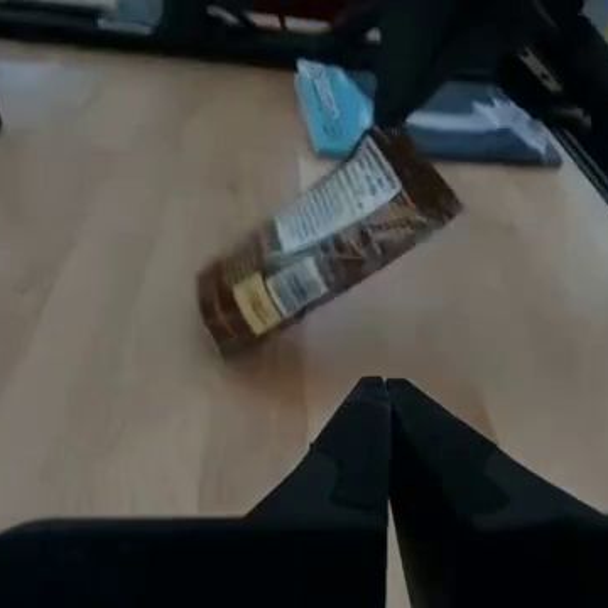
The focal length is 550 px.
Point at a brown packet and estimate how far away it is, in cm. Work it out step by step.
Location: (380, 201)
Edge pixels: (212, 333), (425, 162)
Size in pixels = sqrt((425 - 212)^2 + (333 - 162)^2) = 273 px
Physical size ≈ 11.9 cm
Distance = focal length * physical size / size in pixels = 550 * 11.9 / 273 = 24.0 cm
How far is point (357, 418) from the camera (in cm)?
8.5
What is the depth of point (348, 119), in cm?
46.3
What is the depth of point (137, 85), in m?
0.476
